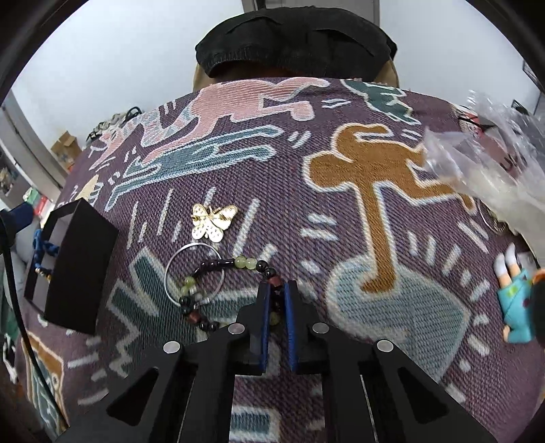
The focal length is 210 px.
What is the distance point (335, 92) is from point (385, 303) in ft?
0.90

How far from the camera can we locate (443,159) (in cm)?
12.2

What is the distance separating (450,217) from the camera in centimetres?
13.4

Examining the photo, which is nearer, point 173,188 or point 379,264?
point 379,264

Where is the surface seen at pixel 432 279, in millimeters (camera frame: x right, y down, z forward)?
(108, 31, 113)

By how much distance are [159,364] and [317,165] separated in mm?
180

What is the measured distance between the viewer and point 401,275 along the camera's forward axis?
4.75 inches

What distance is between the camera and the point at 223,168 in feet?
0.63

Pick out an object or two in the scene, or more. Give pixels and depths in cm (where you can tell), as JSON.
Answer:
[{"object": "beaded bracelet", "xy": [217, 283]}, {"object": "patterned blanket", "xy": [340, 238], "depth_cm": 14.1}, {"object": "thin silver hoop", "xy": [194, 276]}]

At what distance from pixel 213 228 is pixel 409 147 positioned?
21.0 cm

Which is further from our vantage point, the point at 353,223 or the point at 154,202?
the point at 154,202

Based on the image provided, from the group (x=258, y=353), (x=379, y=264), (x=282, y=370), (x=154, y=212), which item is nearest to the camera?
(x=258, y=353)

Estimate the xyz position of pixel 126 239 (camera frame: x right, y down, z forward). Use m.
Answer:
(-0.147, 0.005, 0.170)

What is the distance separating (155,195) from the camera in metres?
0.19

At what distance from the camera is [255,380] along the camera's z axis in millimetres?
103

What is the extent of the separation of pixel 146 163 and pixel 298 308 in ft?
0.85

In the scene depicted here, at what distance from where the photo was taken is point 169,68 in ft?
3.35

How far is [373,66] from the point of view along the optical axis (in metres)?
0.30
